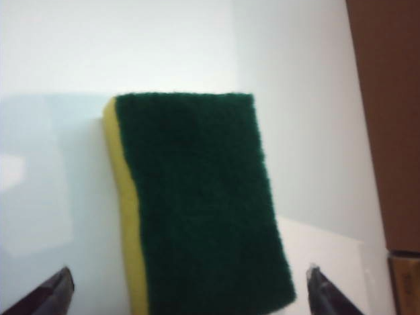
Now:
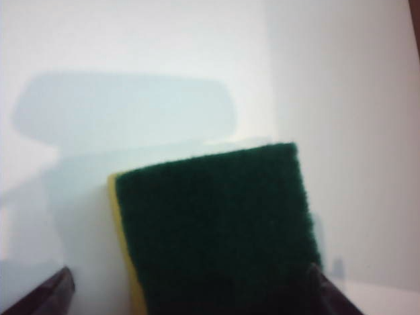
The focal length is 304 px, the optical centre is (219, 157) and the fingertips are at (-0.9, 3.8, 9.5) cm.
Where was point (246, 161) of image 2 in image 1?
[215, 102]
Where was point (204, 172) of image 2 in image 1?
[183, 105]
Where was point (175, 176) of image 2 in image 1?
[160, 103]
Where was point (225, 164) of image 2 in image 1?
[199, 101]
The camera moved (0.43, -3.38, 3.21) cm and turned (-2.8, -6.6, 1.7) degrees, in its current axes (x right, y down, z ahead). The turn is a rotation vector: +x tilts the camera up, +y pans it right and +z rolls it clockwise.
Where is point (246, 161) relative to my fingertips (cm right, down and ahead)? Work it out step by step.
Same point in image 1: (215, 102)
Lens distortion: small
With the camera's turn undone = (215, 102) rotated by (2.8, 6.6, -1.7) degrees = (248, 86)
Parallax in y = 86 − 161 = -75 px
Pixels from centre = 86 − 157 = -71 px
Depth = (focal length × move down − pixels from centre × move ahead) ÷ parallax = (304 × (-3.38) − (-71) × 3.21) ÷ (-75) = (-1027.52 − (-227.91)) ÷ (-75) = -799.61 ÷ (-75) = 10.7 cm
Right of the camera = (x − centre x) × depth ÷ focal length = (246 − 219) × 10.7 ÷ 304 = 1.0 cm
Down from the camera = (y − centre y) × depth ÷ focal length = (161 − 157) × 10.7 ÷ 304 = 0.1 cm
Offset = (right, down, depth) − fingertips = (1.0, 0.1, 10.7) − (-0.9, 3.8, 9.5) = (1.9, -3.7, 1.2) cm
Between the fingers? no
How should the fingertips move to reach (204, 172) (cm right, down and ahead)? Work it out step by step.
Same point in image 1: (183, 105)
Lens distortion: small
With the camera's turn undone = (183, 105) rotated by (2.8, 6.6, -1.7) degrees = (216, 91)
Parallax in y = 91 − 172 = -81 px
Pixels from centre = 91 − 157 = -66 px
Depth = (focal length × move down − pixels from centre × move ahead) ÷ parallax = (304 × (-3.38) − (-66) × 3.21) ÷ (-81) = (-1027.52 − (-211.86)) ÷ (-81) = -815.66 ÷ (-81) = 10.1 cm
Right of the camera = (x − centre x) × depth ÷ focal length = (204 − 219) × 10.1 ÷ 304 = -0.5 cm
Down from the camera = (y − centre y) × depth ÷ focal length = (172 − 157) × 10.1 ÷ 304 = 0.5 cm
Offset = (right, down, depth) − fingertips = (-0.5, 0.5, 10.1) − (-0.9, 3.8, 9.5) = (0.4, -3.3, 0.6) cm
Between the fingers? no
